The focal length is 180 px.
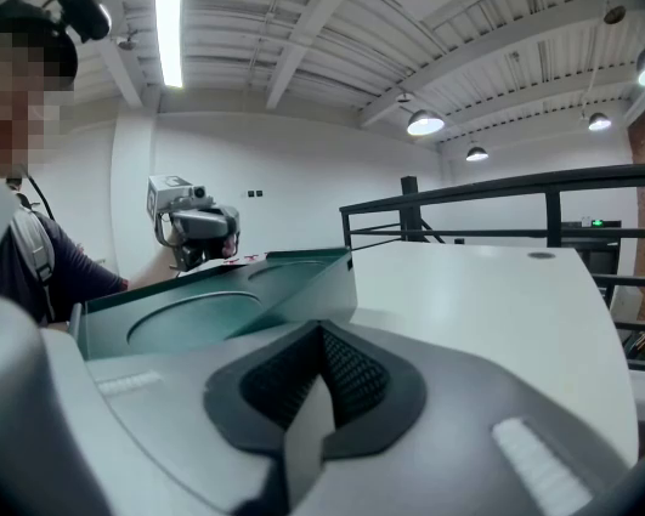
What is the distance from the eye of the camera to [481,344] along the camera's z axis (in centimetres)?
13.9

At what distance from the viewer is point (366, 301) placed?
28.7 cm

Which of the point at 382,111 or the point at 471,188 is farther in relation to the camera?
the point at 382,111

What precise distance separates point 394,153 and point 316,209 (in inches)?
85.63

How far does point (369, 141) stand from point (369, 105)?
2.155 ft

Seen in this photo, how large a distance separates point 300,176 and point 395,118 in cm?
246.8

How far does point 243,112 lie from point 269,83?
0.539m

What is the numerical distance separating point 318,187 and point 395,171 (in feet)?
5.913

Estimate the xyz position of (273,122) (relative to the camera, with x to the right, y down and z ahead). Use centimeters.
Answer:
(-70.9, -191.5, 214.4)

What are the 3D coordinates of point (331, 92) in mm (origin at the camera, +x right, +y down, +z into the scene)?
(121, -2515, 2150)

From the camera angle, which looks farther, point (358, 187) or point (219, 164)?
point (358, 187)

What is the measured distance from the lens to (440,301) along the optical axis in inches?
9.29

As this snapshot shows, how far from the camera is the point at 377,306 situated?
265 millimetres

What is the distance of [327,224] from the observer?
270.1 centimetres

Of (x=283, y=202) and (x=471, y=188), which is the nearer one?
(x=471, y=188)

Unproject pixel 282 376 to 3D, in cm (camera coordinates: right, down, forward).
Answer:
(-1.5, 4.5, 6.3)

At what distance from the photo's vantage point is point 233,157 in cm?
199.7

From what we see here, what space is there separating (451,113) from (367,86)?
6.679 ft

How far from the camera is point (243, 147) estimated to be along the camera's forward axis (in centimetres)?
203.7

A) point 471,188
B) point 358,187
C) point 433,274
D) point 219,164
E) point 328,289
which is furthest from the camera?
point 358,187

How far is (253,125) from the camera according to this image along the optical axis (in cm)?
204.5

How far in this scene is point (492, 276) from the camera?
26.1 centimetres

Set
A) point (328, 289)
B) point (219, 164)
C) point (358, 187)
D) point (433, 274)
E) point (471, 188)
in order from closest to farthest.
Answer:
point (328, 289) → point (433, 274) → point (471, 188) → point (219, 164) → point (358, 187)
